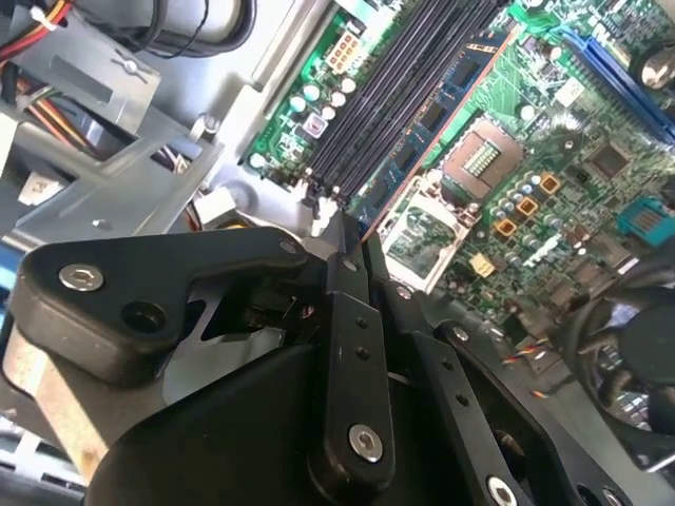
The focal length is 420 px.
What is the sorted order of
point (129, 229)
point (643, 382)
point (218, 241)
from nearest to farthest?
point (218, 241), point (129, 229), point (643, 382)

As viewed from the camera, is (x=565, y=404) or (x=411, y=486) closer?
(x=411, y=486)

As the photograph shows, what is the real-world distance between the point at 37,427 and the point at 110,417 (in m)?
0.024

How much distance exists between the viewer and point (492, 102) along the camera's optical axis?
0.780 ft

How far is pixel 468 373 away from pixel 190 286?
0.070 meters

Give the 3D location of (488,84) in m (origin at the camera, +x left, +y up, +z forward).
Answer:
(-0.086, 0.094, 0.233)

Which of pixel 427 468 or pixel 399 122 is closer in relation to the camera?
pixel 427 468

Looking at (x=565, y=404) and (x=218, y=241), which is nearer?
(x=218, y=241)

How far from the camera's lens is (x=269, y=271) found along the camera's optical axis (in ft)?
0.344

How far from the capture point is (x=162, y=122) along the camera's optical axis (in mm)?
230

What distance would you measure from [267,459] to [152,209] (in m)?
0.129

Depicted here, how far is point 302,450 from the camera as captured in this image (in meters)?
0.065

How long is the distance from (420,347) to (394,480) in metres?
0.033

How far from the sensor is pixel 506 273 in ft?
0.972

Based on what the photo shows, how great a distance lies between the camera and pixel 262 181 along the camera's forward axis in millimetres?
268

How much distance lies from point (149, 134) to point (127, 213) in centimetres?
7.7

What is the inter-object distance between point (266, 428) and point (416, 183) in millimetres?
211

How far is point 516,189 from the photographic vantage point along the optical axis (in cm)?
26.4

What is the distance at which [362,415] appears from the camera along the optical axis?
0.067 m

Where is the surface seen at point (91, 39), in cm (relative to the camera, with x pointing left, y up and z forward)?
(10.6, 9.2, 17.9)

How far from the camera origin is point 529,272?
0.973 ft

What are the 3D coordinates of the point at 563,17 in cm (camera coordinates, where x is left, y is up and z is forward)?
(-12.0, 12.4, 21.7)

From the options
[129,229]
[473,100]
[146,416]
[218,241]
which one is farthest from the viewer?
[473,100]
